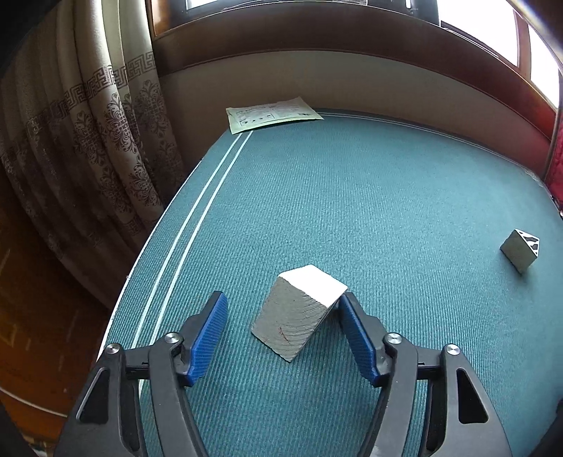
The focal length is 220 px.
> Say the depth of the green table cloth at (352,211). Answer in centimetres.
17.3
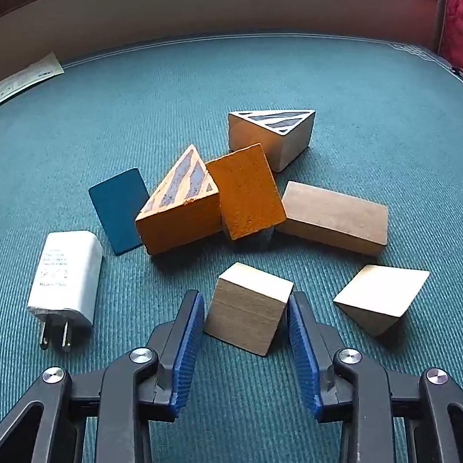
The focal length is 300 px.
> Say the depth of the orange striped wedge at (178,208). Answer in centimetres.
13.3
